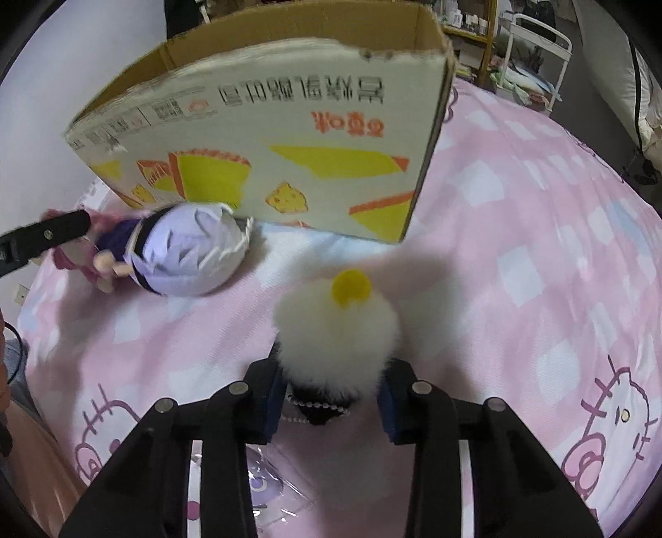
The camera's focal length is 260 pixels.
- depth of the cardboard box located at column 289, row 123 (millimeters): 80
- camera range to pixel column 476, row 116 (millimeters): 191
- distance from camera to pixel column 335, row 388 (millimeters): 83
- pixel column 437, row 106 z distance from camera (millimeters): 60
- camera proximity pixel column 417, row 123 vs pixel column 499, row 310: pixel column 417, row 123
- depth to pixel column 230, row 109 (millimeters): 75
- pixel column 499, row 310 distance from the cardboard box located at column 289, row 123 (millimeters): 140
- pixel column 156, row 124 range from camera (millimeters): 81
